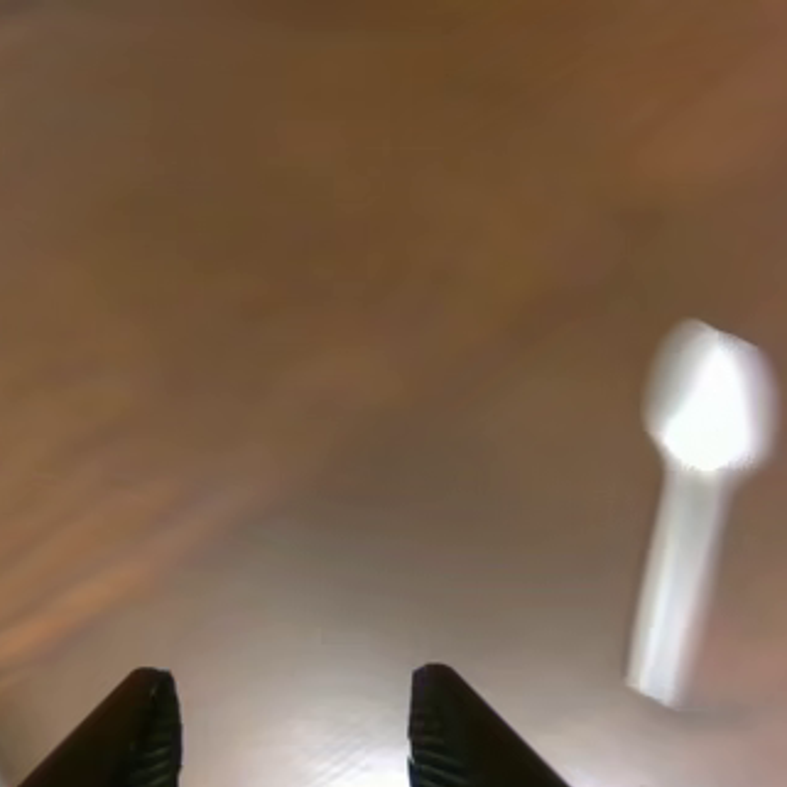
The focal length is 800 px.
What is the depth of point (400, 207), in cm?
36.0
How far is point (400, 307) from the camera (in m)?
0.363
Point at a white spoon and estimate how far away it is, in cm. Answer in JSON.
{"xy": [709, 395], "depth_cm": 35.3}
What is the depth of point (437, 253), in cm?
36.0
